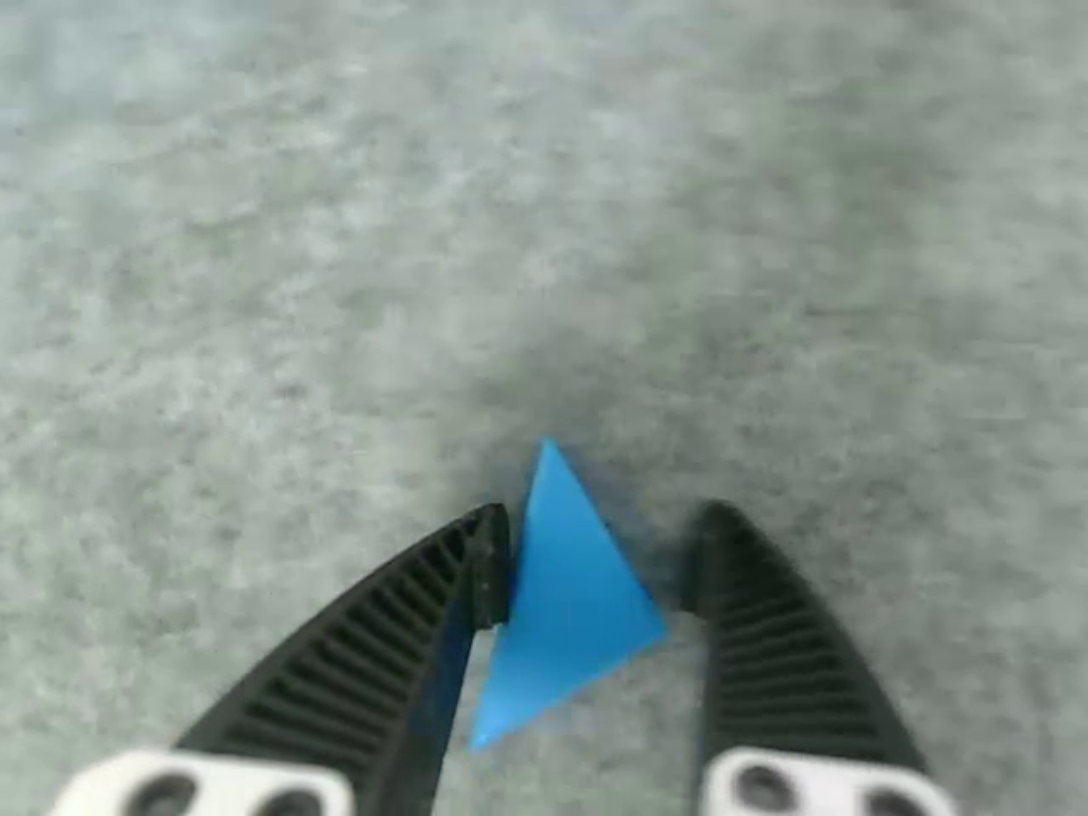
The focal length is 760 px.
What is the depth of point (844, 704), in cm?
8.6
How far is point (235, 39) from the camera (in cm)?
12.4
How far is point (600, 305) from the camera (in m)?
0.123
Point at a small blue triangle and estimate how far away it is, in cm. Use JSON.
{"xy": [568, 597], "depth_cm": 11.5}
